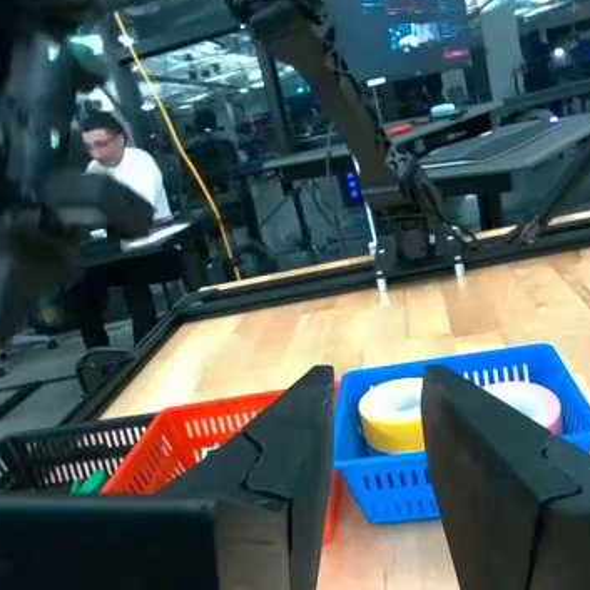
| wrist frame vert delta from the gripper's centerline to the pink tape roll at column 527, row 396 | 0.12 m down |
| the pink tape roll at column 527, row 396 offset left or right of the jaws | 0.12 m right |
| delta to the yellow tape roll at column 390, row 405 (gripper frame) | 0.03 m right, then 0.14 m down, then 0.23 m forward |
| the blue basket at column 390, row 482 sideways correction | 0.03 m right |
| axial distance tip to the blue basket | 0.16 m |
